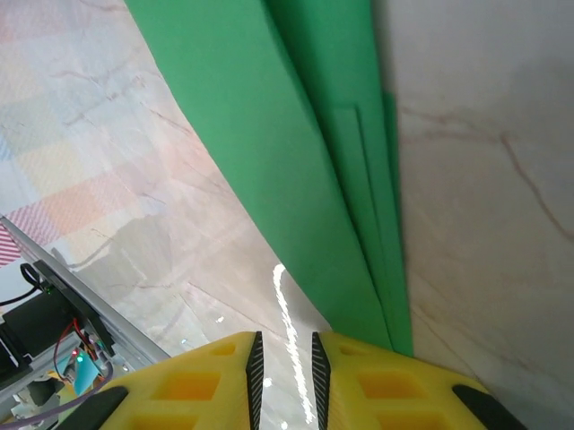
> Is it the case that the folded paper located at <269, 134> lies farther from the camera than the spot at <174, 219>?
No.
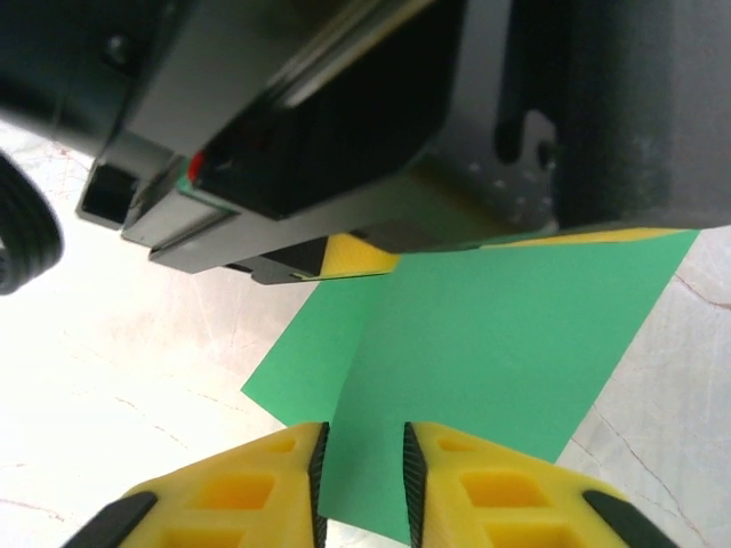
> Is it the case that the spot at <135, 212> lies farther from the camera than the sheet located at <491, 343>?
No.
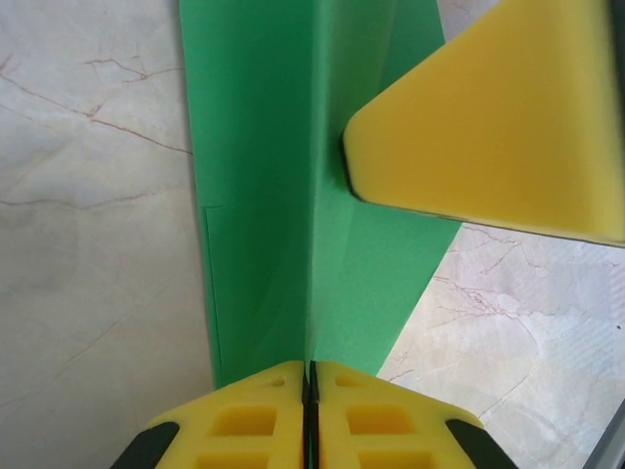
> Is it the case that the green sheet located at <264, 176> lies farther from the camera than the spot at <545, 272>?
No.
